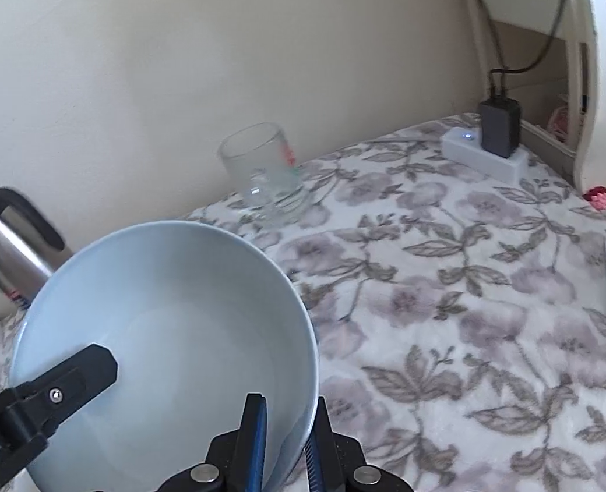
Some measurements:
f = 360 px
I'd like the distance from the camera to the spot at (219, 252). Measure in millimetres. 133 millimetres
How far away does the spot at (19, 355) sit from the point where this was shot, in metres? 0.102 metres
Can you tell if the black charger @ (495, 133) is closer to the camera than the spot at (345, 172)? yep
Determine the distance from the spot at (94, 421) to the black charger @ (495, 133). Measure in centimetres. 45.3 centimetres
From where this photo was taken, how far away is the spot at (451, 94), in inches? 21.8 inches
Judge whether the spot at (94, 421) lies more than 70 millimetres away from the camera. yep
